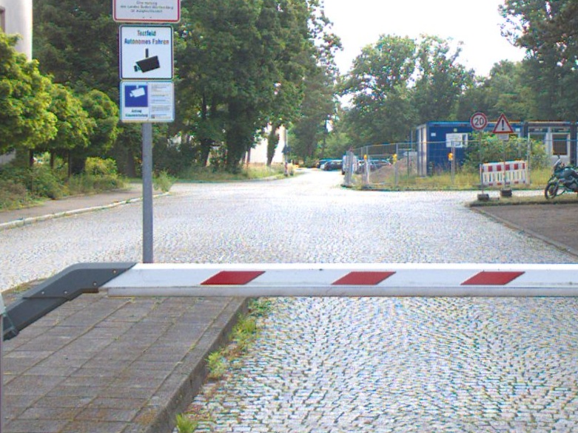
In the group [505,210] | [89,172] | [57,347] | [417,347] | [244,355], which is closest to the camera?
[57,347]

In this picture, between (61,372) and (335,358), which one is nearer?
(61,372)

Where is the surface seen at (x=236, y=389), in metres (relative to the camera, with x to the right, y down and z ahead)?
(-0.35, 1.10, 8.12)

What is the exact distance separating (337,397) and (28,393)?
208 cm

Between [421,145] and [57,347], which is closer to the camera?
[57,347]

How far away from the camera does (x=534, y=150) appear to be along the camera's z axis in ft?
189

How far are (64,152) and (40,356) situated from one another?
43491 mm

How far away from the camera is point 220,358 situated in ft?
27.5

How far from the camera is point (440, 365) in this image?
30.3ft

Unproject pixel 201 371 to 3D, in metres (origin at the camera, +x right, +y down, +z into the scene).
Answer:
(-0.58, 0.99, 8.18)

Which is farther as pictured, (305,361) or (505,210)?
(505,210)

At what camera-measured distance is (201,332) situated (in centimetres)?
959

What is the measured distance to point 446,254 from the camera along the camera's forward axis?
20177 mm

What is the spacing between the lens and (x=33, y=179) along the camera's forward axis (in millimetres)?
43668

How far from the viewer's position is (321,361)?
920 centimetres

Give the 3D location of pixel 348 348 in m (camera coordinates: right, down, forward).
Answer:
(0.50, 1.05, 10.00)

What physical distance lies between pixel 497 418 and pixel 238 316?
392cm

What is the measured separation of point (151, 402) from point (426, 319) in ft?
17.7

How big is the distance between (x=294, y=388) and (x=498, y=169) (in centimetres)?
4437

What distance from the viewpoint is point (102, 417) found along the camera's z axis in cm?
656

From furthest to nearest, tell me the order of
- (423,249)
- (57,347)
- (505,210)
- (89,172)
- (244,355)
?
1. (89,172)
2. (505,210)
3. (423,249)
4. (244,355)
5. (57,347)

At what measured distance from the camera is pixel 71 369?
790 centimetres

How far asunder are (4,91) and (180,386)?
25.9 metres
